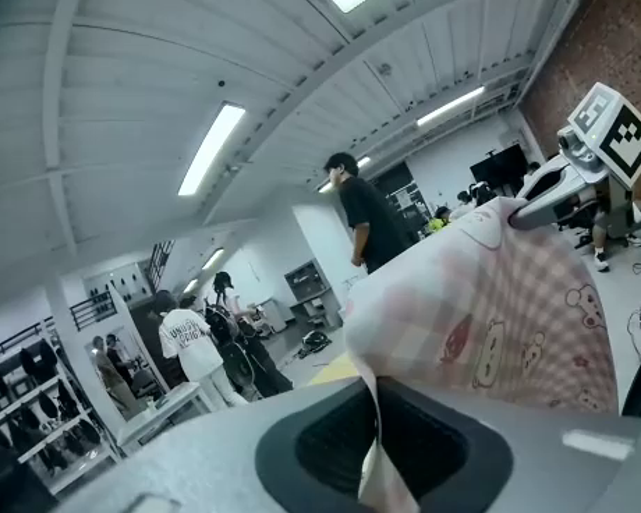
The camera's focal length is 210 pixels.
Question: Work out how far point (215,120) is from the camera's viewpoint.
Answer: 4.8 ft

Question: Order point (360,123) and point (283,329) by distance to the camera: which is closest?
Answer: point (360,123)

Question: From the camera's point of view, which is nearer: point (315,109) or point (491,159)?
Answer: point (315,109)

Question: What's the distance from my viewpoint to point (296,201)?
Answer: 13.6 ft

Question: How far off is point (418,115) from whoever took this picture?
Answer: 9.5 ft

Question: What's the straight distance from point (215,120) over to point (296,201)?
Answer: 8.9 ft

